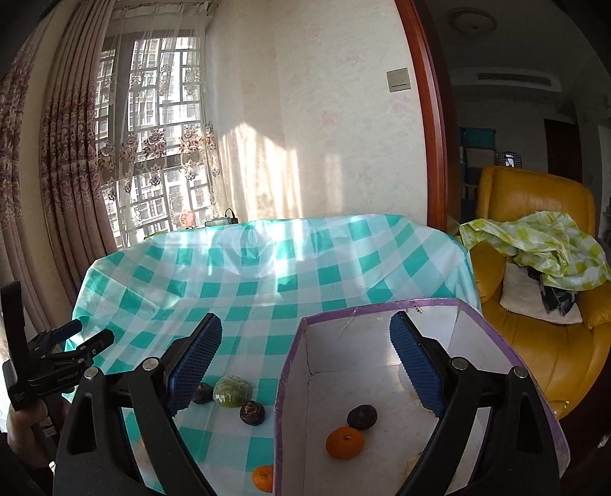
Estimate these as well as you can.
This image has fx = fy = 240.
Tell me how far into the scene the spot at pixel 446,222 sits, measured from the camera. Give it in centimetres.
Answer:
70.6 centimetres
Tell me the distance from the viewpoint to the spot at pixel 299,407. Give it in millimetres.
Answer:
237 millimetres
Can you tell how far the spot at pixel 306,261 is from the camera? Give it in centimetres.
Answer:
65.9 centimetres
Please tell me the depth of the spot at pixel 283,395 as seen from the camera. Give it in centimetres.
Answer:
19.3 centimetres
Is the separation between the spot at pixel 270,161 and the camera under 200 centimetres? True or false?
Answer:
true
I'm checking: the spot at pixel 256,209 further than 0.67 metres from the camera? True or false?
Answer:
true
